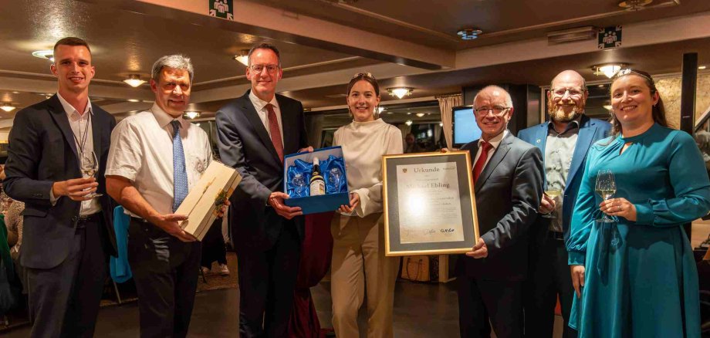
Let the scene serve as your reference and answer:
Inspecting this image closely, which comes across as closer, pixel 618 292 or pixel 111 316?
pixel 618 292

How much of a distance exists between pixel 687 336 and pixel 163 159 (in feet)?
7.51

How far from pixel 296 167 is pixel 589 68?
6806 millimetres

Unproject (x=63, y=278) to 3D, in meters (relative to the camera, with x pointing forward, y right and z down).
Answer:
(2.43, -1.30, 0.49)

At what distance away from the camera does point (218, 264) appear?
24.1 ft

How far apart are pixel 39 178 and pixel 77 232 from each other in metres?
0.29

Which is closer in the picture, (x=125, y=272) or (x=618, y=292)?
(x=618, y=292)

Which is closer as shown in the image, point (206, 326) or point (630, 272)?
point (630, 272)

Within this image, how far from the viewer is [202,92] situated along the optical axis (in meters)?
12.2

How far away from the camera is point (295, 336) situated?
3.72 meters

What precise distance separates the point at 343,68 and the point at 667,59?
4890 mm

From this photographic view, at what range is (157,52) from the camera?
25.9 ft

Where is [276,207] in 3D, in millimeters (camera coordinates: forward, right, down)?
(2613, -374, 182)

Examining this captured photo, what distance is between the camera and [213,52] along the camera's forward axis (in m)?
7.89

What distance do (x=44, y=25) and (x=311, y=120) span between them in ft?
28.4

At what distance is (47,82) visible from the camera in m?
10.6

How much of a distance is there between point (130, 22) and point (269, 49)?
4.15 m

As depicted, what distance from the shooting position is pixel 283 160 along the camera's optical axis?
279cm

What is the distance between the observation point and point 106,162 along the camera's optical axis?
2.60 meters

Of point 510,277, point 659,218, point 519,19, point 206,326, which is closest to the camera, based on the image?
point 659,218

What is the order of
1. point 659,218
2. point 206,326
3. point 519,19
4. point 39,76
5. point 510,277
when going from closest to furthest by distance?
point 659,218, point 510,277, point 206,326, point 519,19, point 39,76

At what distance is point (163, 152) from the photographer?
2.39 meters

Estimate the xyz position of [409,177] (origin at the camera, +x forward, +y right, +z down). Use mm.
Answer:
(2693, 268, 44)
